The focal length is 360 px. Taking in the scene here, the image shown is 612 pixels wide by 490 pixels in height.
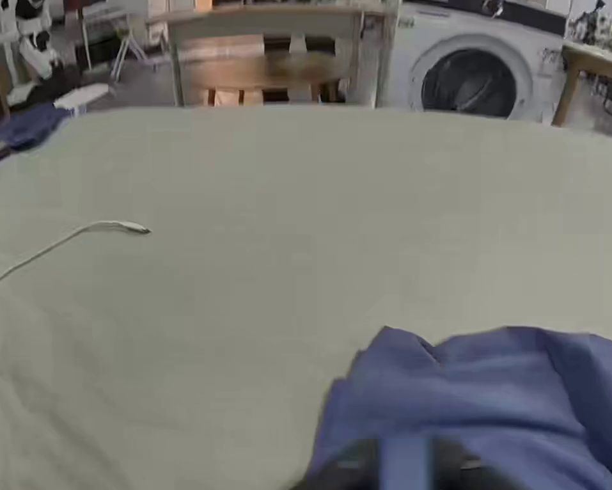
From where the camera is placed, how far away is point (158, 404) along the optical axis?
0.227 metres

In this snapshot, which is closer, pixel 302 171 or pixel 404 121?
pixel 302 171

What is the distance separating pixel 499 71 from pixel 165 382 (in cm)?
129.8

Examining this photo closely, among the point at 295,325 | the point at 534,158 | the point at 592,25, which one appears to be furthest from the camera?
the point at 592,25

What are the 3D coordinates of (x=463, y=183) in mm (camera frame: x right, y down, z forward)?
(201, -83, 438)

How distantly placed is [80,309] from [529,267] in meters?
0.426

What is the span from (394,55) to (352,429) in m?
1.159

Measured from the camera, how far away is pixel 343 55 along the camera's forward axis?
1.348 meters

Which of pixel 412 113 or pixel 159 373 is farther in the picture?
pixel 412 113

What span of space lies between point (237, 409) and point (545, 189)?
0.476 meters

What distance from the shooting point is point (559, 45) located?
0.907 metres

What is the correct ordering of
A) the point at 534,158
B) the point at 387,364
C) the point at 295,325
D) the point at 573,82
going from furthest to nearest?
the point at 573,82, the point at 534,158, the point at 295,325, the point at 387,364

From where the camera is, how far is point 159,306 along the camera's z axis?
294 millimetres

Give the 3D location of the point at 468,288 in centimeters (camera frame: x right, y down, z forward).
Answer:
(14.1, 3.7, 29.4)

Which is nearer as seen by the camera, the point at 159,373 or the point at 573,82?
the point at 159,373

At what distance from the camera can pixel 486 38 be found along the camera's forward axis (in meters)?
0.960

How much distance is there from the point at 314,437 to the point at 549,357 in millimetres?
175

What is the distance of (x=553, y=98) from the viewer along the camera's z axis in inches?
41.50

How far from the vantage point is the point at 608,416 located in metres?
0.146

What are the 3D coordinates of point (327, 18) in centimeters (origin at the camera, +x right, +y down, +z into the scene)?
(3.2, -78.1, 111.7)

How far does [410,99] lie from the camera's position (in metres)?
1.162

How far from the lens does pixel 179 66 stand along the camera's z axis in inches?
57.13

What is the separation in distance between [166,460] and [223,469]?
0.039m
